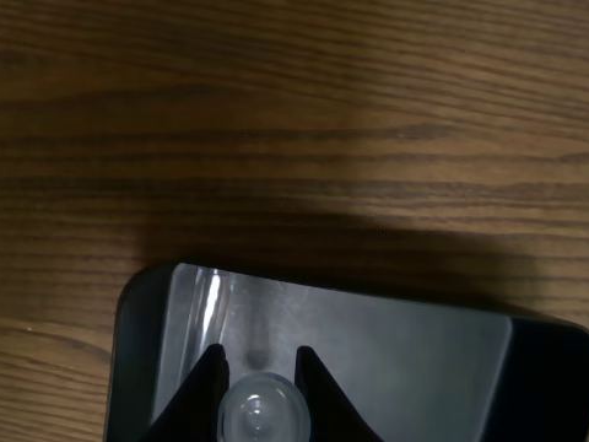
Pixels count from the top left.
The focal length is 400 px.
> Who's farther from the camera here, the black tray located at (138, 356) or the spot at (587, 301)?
spot at (587, 301)
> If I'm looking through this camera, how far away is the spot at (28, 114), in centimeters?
16.5
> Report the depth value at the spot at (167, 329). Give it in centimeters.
17.9
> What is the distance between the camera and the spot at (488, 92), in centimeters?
18.6
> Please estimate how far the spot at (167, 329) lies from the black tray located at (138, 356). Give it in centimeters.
1.8
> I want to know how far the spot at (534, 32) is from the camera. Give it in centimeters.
18.4
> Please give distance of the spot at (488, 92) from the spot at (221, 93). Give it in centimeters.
12.0
